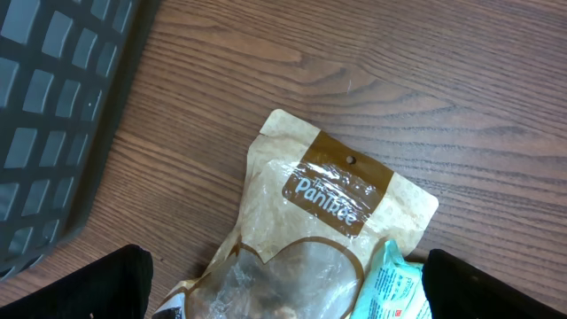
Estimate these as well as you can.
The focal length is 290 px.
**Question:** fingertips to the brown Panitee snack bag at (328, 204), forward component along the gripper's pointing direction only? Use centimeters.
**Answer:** 11.6 cm

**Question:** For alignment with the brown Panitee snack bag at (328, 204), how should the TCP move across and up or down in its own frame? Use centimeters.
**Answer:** Right 3.5 cm; down 5.7 cm

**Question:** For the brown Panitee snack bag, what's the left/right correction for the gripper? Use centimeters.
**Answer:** Right 3.5 cm

